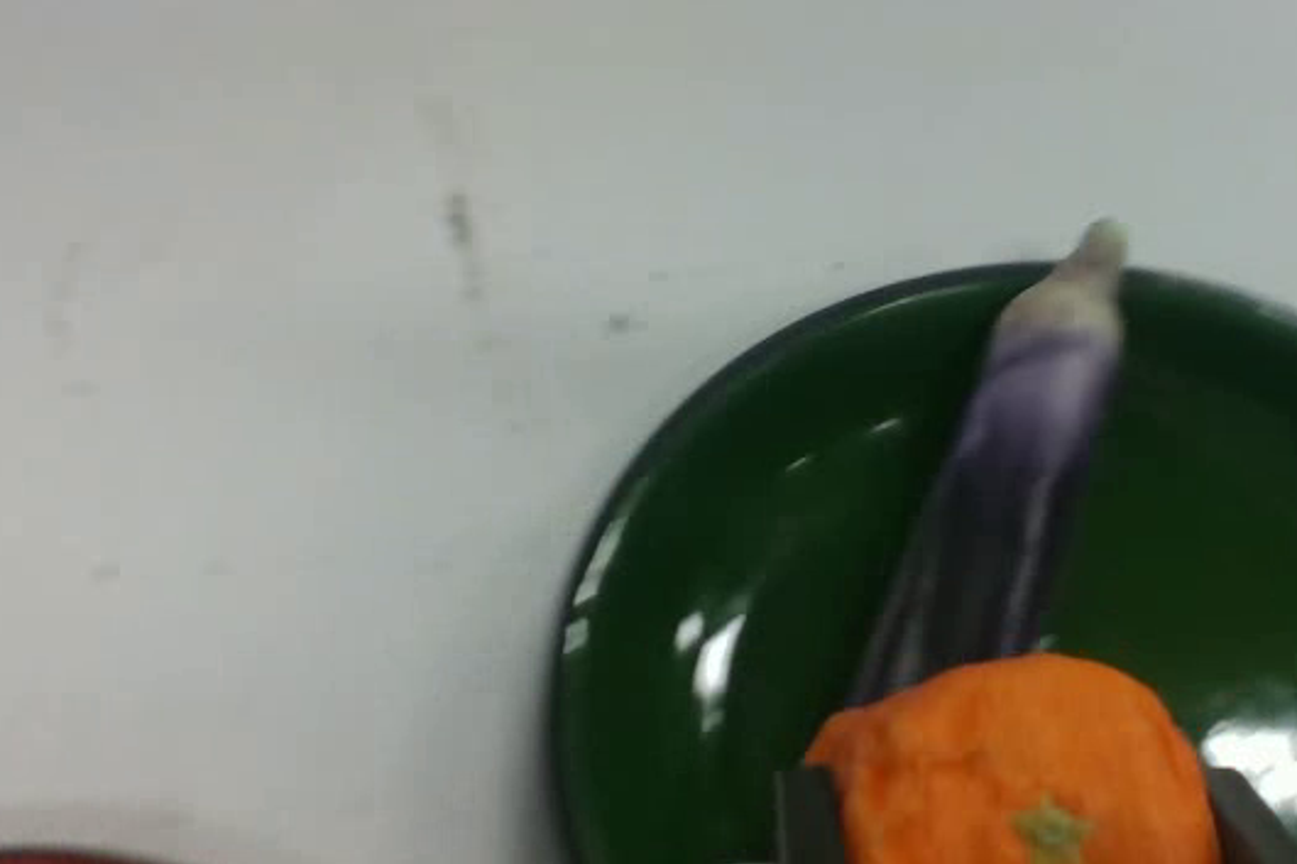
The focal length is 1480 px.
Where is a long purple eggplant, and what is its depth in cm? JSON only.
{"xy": [965, 600], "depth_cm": 31.7}
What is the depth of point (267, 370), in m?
0.405
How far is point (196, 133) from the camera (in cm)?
44.2
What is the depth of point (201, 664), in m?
0.370
